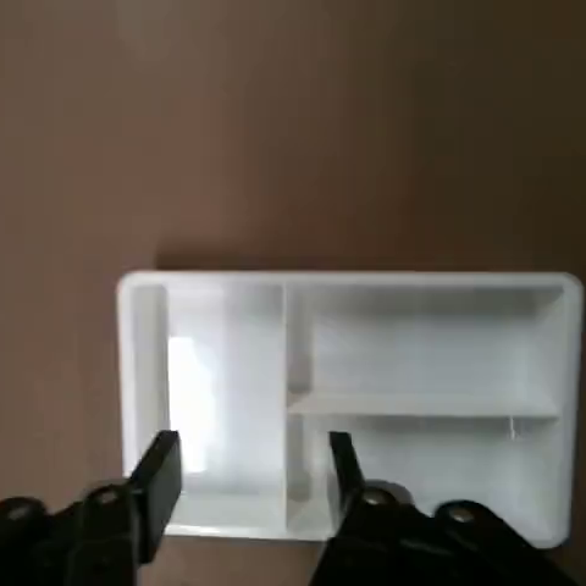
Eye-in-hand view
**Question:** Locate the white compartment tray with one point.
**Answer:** (425,354)

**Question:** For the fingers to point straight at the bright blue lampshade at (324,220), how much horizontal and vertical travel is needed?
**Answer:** I can't see the bright blue lampshade here.

